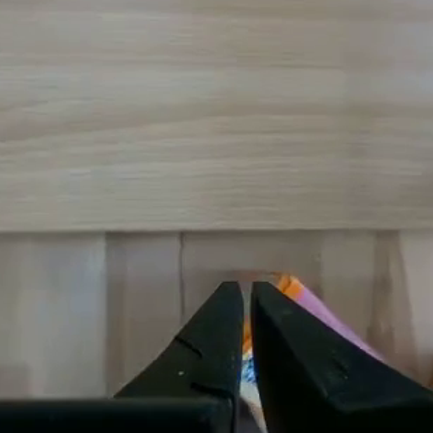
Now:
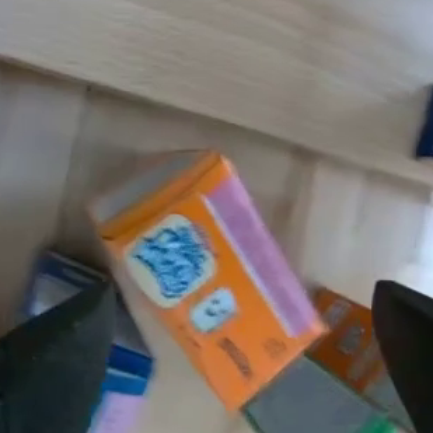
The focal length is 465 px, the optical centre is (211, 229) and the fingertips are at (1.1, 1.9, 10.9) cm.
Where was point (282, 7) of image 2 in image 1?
[320, 121]
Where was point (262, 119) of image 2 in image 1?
[333, 217]
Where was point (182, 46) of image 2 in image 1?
[247, 180]
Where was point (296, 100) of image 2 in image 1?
[359, 191]
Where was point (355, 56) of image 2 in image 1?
[400, 138]
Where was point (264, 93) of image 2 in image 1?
[327, 196]
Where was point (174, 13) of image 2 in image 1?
[233, 156]
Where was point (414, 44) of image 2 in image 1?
out of view
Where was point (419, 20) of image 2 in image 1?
out of view
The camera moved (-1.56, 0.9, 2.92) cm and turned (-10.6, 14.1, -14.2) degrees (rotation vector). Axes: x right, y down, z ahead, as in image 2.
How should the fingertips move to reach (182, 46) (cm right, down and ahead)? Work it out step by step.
Match in image 1: (247, 180)
Lens distortion: small
Without the rotation = (247, 180) rotated by (10.6, -14.1, 14.2) degrees = (154, 86)
Parallax in y = 86 - 46 = 40 px
Pixels from centre = 86 - 229 = -143 px
Depth = (focal length × move down - pixels from centre × move ahead) / parallax = (465 × 0.9 - (-143) × 2.92) / 40 = (418.5 - (-417.56)) / 40 = 836.06 / 40 = 20.9 cm
Right of the camera = (x - centre x) × depth / focal length = (182 - 211) × 20.9 / 465 = -1.3 cm
Down from the camera = (y - centre y) × depth / focal length = (46 - 229) × 20.9 / 465 = -8.2 cm
Offset = (right, down, depth) - fingertips = (-1.3, -8.2, 20.9) - (1.1, 1.9, 10.9) = (-2.4, -10.1, 10.0) cm
Between the fingers? no
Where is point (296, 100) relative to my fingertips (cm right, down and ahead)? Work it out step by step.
Match in image 1: (359, 191)
Lens distortion: small
Without the rotation = (359, 191) rotated by (10.6, -14.1, 14.2) degrees = (258, 130)
Parallax in x = 258 - 296 = -38 px
Pixels from centre = 258 - 211 = 47 px
Depth = (focal length × move right - pixels from centre × move ahead) / parallax = (465 × (-1.56) - 47 × 2.92) / (-38) = (-725.4 - 137.24) / (-38) = -862.64 / (-38) = 22.7 cm
Right of the camera = (x - centre x) × depth / focal length = (296 - 211) × 22.7 / 465 = 4.1 cm
Down from the camera = (y - centre y) × depth / focal length = (100 - 229) × 22.7 / 465 = -6.3 cm
Offset = (right, down, depth) - fingertips = (4.1, -6.3, 22.7) - (1.1, 1.9, 10.9) = (3.0, -8.2, 11.8) cm
Between the fingers? no
